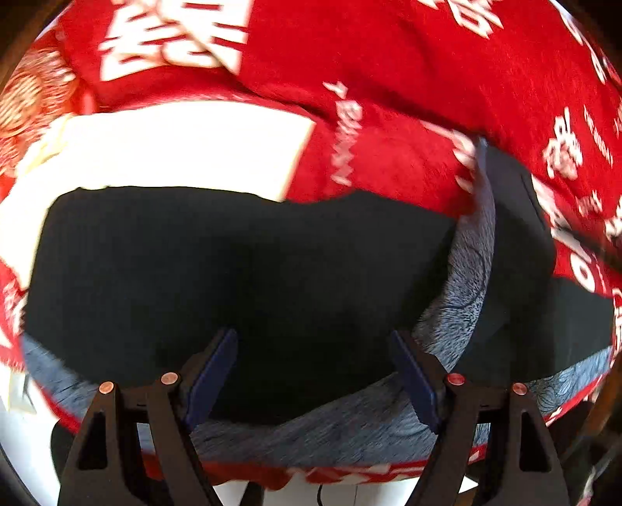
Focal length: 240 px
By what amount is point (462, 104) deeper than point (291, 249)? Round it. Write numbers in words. fifteen centimetres
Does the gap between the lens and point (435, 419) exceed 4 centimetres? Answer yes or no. yes
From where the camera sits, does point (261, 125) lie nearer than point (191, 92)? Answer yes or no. yes
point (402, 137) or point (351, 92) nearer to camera point (402, 137)
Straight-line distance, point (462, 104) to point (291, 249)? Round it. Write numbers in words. forty-four centimetres
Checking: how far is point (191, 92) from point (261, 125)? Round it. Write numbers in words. twenty-two centimetres
